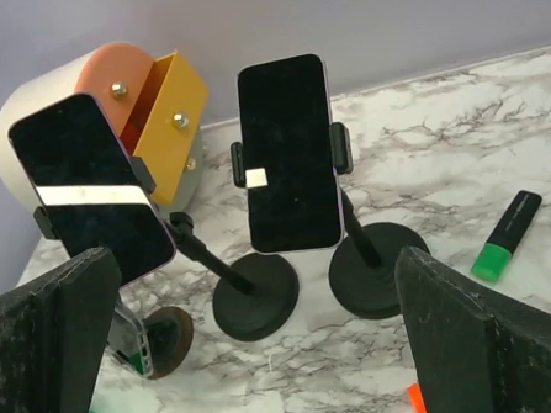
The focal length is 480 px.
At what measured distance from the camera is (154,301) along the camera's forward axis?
2.174ft

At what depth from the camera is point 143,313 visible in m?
0.658

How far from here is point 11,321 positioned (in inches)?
3.59

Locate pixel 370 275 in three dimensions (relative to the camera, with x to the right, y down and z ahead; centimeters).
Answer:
(10.0, 7.3, 51.2)

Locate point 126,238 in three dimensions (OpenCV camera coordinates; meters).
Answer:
(-0.110, 0.024, 0.355)

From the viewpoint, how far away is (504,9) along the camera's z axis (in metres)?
0.587

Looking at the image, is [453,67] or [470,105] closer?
[470,105]

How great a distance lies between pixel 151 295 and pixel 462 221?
0.419 metres

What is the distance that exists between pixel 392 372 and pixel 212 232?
327mm

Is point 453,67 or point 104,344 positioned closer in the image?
point 104,344

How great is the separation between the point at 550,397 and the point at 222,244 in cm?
61.1

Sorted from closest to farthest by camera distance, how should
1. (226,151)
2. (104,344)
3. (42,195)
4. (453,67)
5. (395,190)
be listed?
(104,344) → (42,195) → (395,190) → (453,67) → (226,151)

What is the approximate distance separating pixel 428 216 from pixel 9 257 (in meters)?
0.754

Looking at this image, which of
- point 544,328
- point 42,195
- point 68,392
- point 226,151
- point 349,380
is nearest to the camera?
point 544,328

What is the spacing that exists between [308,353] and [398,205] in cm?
20.0

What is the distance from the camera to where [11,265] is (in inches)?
35.08

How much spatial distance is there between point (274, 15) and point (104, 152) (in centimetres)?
38.7

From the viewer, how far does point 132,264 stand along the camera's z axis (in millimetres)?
354

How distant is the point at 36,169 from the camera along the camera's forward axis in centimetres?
35.2

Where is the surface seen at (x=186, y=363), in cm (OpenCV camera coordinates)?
(-10.6, 18.7, 57.9)

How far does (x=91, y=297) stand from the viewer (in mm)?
129

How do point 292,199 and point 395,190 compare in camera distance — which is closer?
point 292,199

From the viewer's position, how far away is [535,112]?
1.827ft
